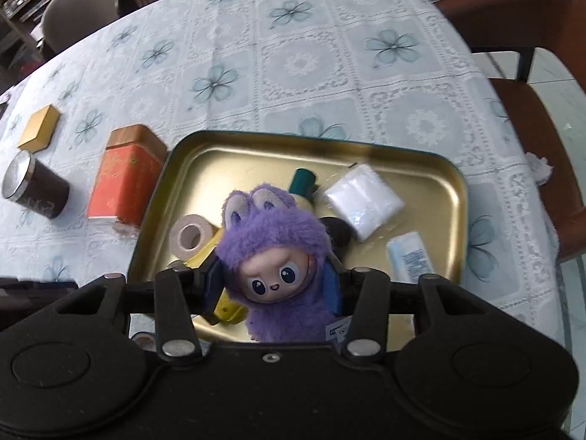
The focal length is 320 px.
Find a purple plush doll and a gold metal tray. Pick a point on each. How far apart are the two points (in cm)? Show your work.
Purple plush doll: at (275, 246), depth ≈ 11.7 cm
Gold metal tray: at (209, 165), depth ≈ 35.1 cm
Gap in the image plane ≈ 8.4 cm
Depth gap = 35.1 - 11.7 = 23.4 cm
Total distance = √(gap in the image plane² + depth gap²) = √(8.4² + 23.4²) = 24.9 cm
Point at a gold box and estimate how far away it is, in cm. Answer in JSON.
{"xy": [38, 130], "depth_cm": 47.4}
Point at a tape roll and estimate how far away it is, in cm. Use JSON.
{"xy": [188, 235], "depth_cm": 30.0}
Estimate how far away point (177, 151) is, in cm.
33.9
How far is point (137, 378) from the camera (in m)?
0.04
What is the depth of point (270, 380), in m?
0.05
